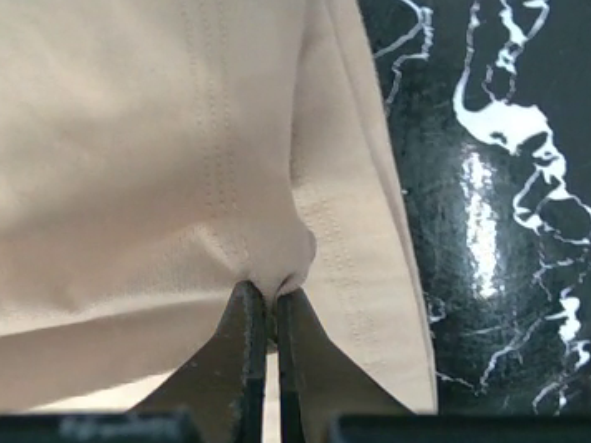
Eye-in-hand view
camera proximity the spot at (180, 307) vs the spot at (442, 9):
the spot at (442, 9)
the spot at (483, 145) observed depth:
18.2 cm
the spot at (412, 389) distance from lens:
23.4 cm
direct distance the spot at (105, 243)–the spot at (483, 145):
10.5 cm
the spot at (115, 394) depth value:
19.4 cm
the spot at (316, 37) camera depth:
14.4 cm
